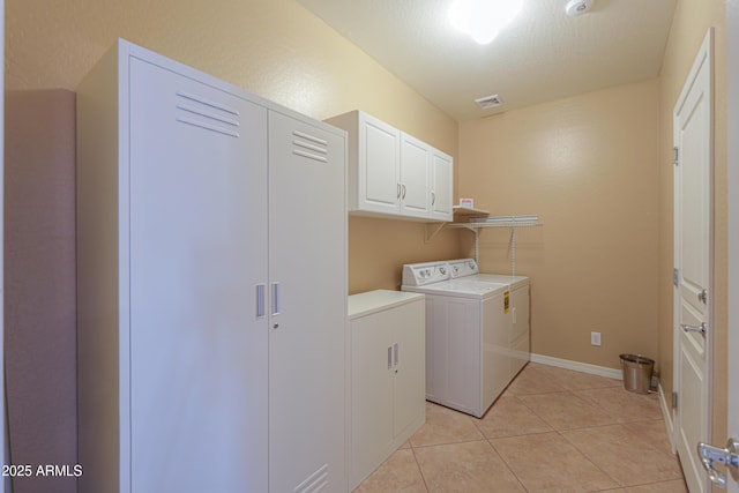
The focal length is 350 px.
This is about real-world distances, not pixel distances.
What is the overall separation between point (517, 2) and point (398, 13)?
0.69m

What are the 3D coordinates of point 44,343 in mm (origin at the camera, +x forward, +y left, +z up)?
(1229, 1140, -340)

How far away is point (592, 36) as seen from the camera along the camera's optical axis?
7.80ft

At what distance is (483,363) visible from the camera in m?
2.44

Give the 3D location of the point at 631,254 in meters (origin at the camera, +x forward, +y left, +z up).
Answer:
(3.07, -2.29, -0.07)

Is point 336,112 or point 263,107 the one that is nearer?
point 263,107

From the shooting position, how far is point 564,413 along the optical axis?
8.28 feet

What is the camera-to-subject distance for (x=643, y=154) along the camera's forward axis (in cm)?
300

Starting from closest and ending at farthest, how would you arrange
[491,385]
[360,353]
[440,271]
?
[360,353]
[491,385]
[440,271]

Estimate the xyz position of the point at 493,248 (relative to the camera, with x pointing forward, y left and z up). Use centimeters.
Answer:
(375, -133, -2)

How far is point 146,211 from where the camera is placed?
1042mm

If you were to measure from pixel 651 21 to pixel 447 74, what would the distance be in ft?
4.36

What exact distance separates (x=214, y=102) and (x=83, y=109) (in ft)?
1.51

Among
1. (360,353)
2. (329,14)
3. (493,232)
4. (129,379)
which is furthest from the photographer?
(493,232)

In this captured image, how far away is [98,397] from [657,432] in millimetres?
3066

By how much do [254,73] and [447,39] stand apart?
1.37 meters

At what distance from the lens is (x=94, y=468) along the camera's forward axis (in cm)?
117

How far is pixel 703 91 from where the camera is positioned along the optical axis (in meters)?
1.45

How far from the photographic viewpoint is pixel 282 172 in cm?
142

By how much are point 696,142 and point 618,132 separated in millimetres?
1761

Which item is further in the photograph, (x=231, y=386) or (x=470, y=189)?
(x=470, y=189)

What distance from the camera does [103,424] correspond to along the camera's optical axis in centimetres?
110

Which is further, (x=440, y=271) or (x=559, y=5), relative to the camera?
(x=440, y=271)
